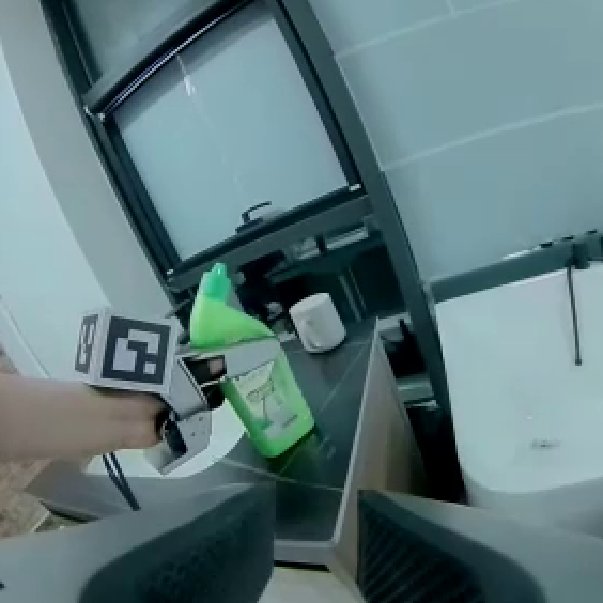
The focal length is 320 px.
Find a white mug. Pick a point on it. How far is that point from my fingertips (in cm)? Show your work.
Where the fingertips would meet: pixel (301, 484), depth ≈ 10.7 cm
White mug: pixel (319, 330), depth ≈ 58.4 cm
Forward = object depth - fingertip depth = 58.4 - 10.7 = 47.7 cm
Right of the fingertips ≈ 0.4 cm
Down from the fingertips ≈ -5.7 cm
Straight-line distance = √(forward² + right² + down²) = √(47.7² + 0.4² + (-5.7)²) = 48.0 cm
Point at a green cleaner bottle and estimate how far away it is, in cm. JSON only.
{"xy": [268, 403], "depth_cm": 37.4}
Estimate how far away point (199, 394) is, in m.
0.280
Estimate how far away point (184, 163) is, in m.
1.101
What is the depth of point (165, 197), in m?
1.186
